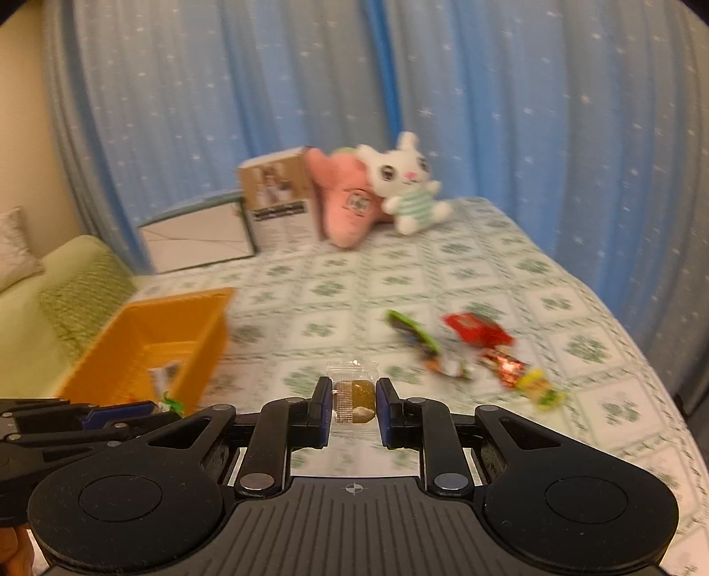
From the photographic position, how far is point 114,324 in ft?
1.294

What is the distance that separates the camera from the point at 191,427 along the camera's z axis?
0.256ft

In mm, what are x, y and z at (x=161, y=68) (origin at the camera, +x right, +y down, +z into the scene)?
(-638, -793, 750)

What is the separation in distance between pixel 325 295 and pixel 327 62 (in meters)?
0.613

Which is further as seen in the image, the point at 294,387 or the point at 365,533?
the point at 294,387

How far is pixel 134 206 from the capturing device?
1144 mm

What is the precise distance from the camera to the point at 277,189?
0.592m

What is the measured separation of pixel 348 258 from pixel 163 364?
1.113 feet

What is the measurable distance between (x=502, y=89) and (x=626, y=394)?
0.718 meters

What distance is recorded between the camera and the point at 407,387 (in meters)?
0.308

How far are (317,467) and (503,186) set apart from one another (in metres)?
0.782

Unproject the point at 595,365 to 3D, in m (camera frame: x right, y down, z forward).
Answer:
(0.247, 0.059, 0.269)

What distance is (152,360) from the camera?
41.3 cm

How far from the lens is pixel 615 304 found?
81.8 centimetres

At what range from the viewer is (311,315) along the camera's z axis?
0.434m

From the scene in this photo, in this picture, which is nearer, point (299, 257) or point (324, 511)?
point (324, 511)

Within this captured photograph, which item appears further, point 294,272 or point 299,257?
point 299,257

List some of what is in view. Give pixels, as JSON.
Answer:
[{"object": "green sofa", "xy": [53, 301]}, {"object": "clear-wrapped brownish snack", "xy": [355, 394]}]
